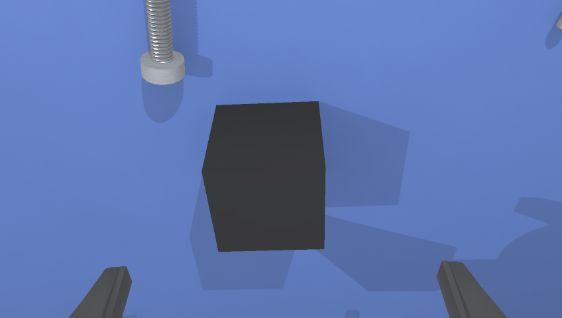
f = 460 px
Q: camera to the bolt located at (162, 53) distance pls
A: about 117 mm
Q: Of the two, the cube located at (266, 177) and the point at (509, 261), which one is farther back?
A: the point at (509, 261)
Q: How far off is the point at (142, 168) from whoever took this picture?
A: about 153 mm
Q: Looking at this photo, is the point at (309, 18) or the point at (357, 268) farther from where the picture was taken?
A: the point at (357, 268)
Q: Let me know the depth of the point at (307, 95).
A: about 135 mm
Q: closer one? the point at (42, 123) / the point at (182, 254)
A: the point at (42, 123)
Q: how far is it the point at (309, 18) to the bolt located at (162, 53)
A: about 39 mm
